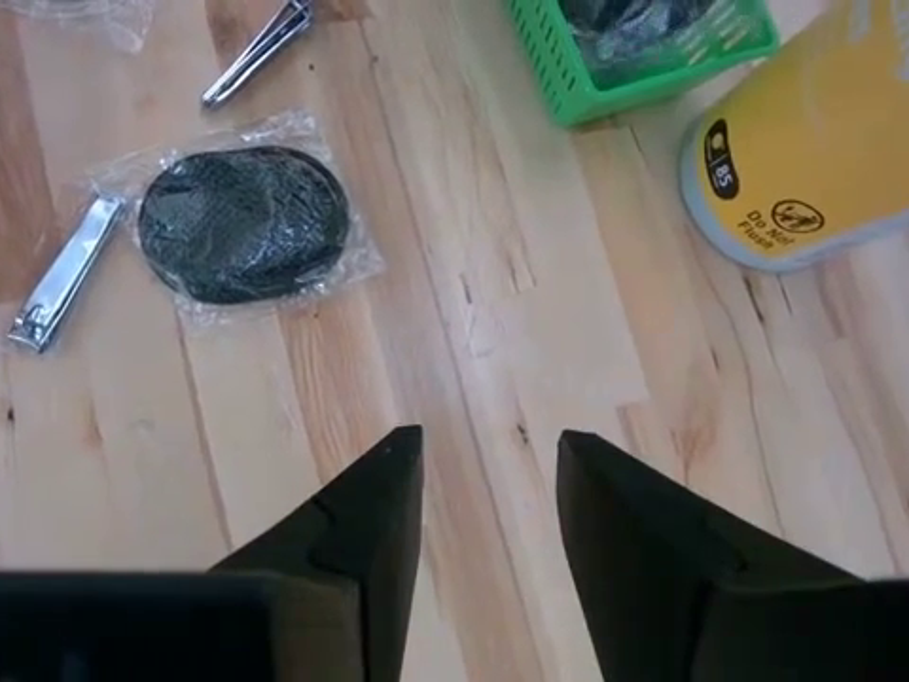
### Next target the green tray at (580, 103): what gripper-frame move gets the fingertips there, in centimetres?
right: 6.0 cm, then up: 6.0 cm, then forward: 22.1 cm

